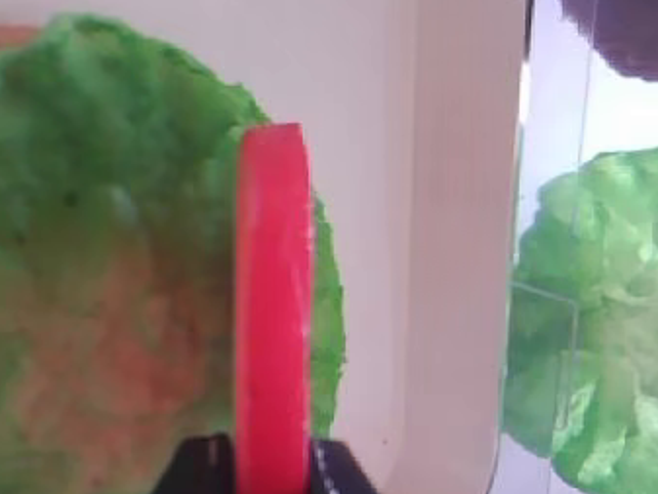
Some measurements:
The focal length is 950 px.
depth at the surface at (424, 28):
0.222 meters
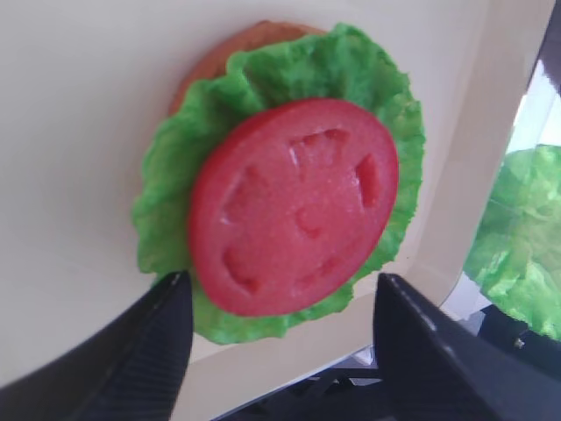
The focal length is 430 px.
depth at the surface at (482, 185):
0.220 meters
